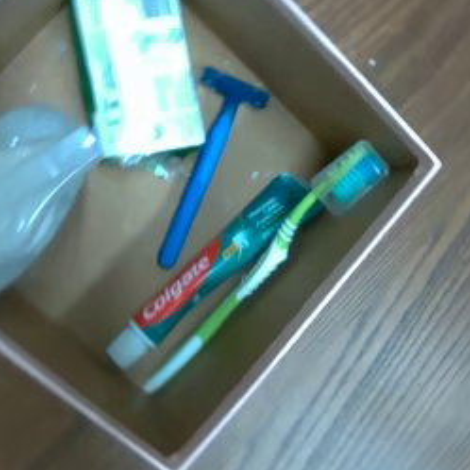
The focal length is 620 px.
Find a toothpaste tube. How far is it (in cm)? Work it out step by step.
Position in the image: (235, 248)
Opposite edges: (116, 362), (300, 183)
Size in pixels = √((300 - 116)² + (362 - 183)²) = 257 px
True size ≈ 14.6 cm
Depth = focal length × true size / size in pixels = 620 × 14.6 / 257 = 35.2 cm
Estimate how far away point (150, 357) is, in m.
0.350
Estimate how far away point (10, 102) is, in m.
0.328
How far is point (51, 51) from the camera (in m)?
0.333
